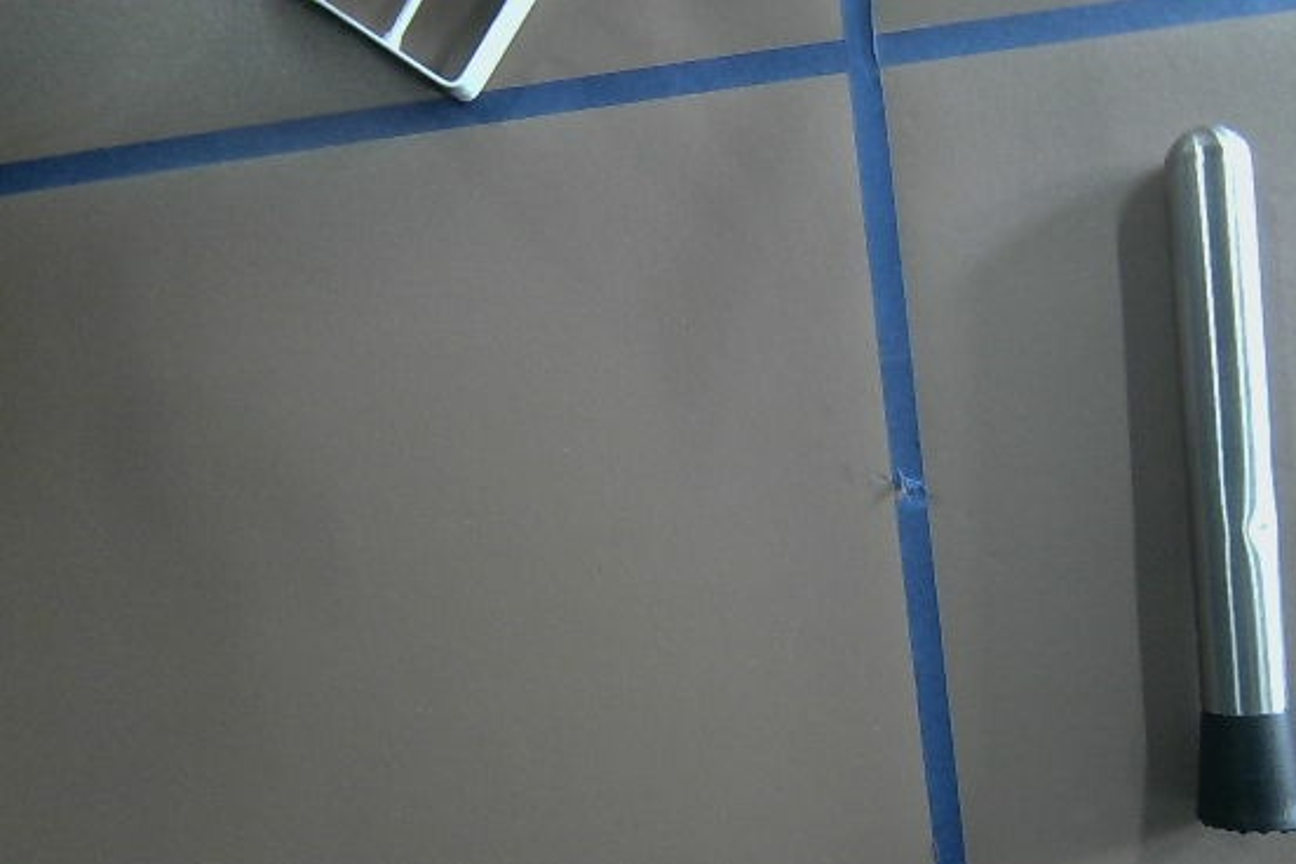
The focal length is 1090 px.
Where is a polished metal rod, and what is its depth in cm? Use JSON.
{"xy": [1250, 754], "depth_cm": 32.5}
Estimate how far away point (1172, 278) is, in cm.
33.0
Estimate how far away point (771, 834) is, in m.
0.357
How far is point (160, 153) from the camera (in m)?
0.347
